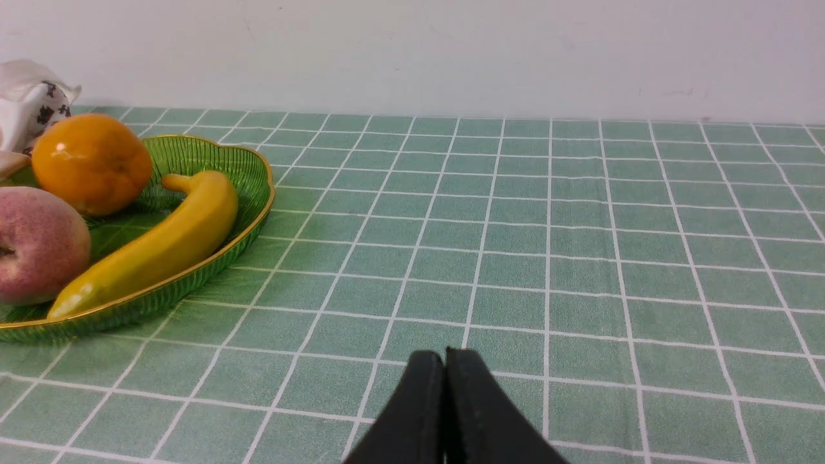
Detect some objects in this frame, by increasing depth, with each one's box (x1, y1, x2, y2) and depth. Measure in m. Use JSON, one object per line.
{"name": "red apple", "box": [0, 186, 91, 305], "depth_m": 0.357}
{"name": "yellow banana", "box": [46, 171, 238, 320], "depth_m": 0.415}
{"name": "orange fruit", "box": [32, 113, 153, 217], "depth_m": 0.438}
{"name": "green basket", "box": [0, 135, 275, 343], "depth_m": 0.478}
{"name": "white cloth", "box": [0, 59, 82, 155], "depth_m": 0.515}

